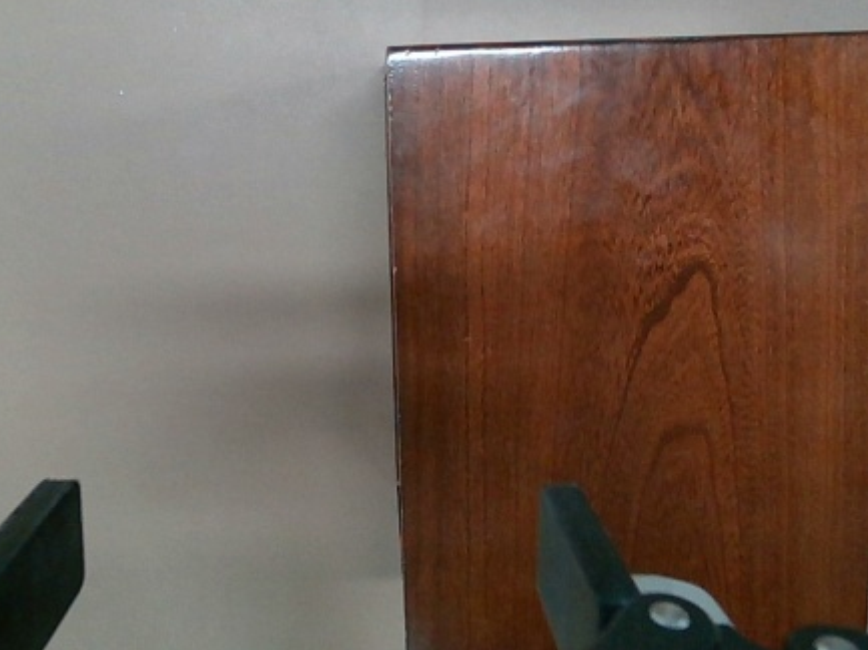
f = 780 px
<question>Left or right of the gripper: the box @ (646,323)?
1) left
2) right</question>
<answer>2)</answer>
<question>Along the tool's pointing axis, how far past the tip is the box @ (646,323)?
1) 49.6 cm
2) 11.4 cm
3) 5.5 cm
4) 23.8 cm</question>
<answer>4)</answer>
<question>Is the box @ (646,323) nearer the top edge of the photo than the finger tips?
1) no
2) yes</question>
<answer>2)</answer>
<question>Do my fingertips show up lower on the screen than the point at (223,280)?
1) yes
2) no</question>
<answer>1)</answer>
